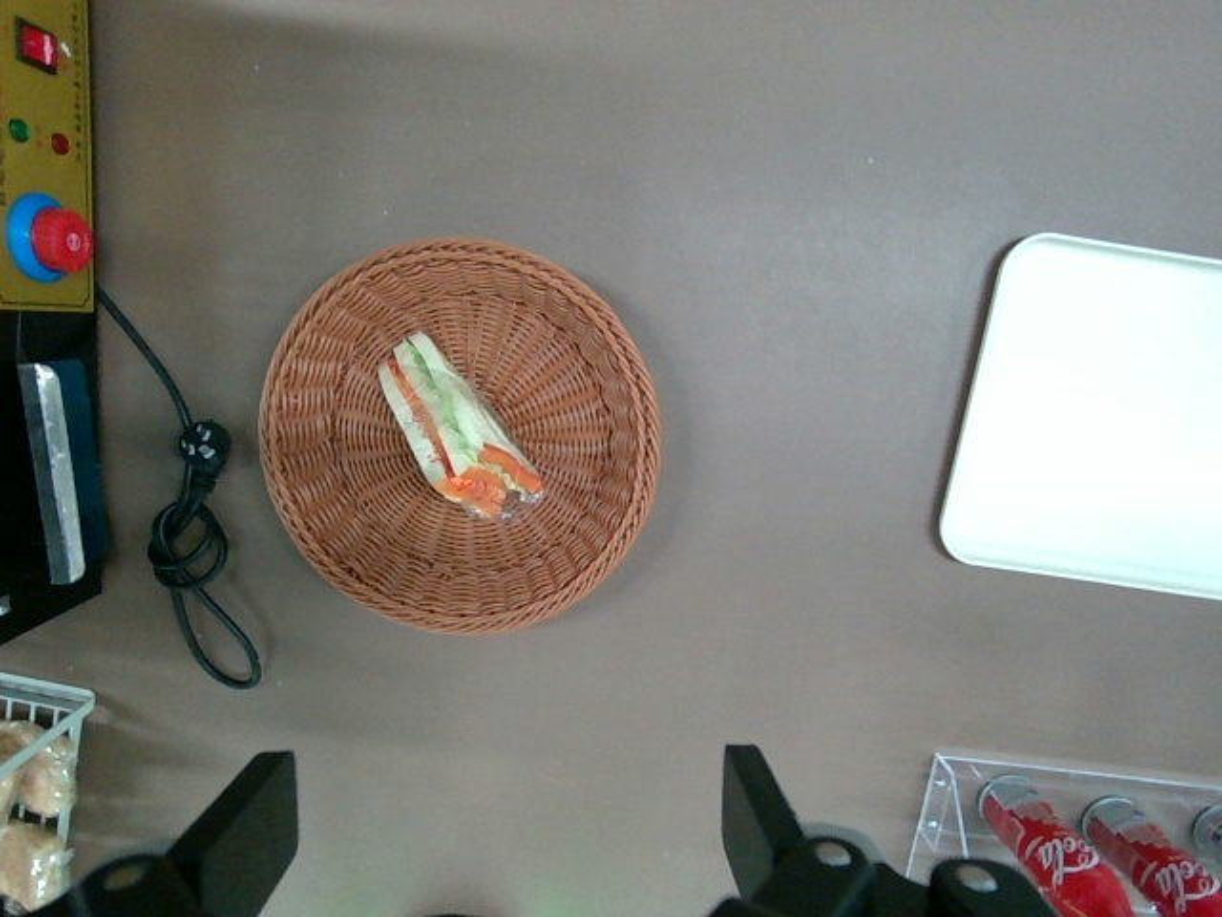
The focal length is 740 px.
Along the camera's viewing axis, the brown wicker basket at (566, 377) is 0.575 m out.
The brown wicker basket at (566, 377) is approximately 0.294 m in width.
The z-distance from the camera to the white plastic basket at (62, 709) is 0.618 m.
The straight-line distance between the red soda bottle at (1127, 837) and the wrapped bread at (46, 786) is 0.888 m.
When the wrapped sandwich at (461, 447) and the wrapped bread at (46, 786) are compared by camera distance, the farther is the wrapped bread.
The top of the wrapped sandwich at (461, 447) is 0.128 m above the table.
